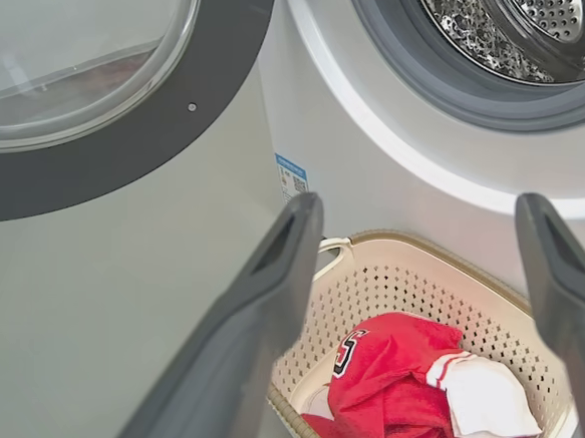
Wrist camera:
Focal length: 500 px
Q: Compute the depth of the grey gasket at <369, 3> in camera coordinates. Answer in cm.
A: 46.5 centimeters.
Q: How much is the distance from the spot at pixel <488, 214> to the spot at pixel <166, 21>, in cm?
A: 32.2 centimeters
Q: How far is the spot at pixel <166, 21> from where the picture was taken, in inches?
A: 15.7 inches.
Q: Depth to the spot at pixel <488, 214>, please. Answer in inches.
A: The camera is 17.6 inches from the spot at pixel <488, 214>.
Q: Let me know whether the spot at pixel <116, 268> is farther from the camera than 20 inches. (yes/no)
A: Yes.
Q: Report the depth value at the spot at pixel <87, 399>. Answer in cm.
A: I'd estimate 61.8 centimeters.
